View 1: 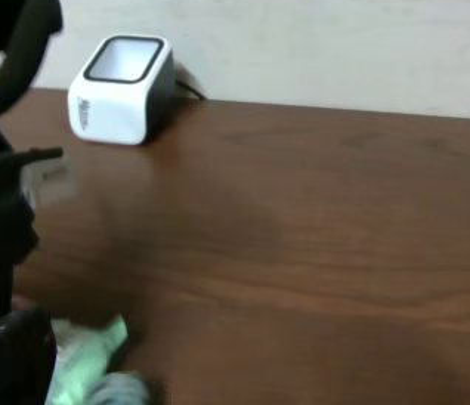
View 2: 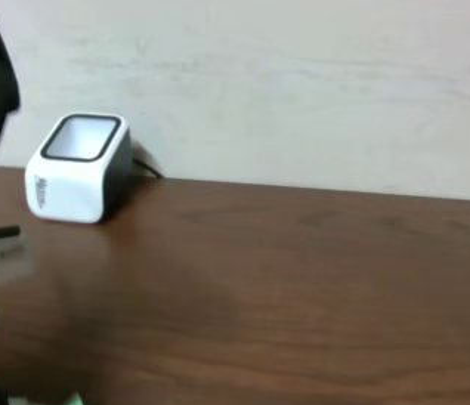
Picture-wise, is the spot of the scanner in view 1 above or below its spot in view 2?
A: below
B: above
B
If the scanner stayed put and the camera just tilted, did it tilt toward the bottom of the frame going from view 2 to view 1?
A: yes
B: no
A
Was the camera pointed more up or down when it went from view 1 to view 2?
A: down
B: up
B
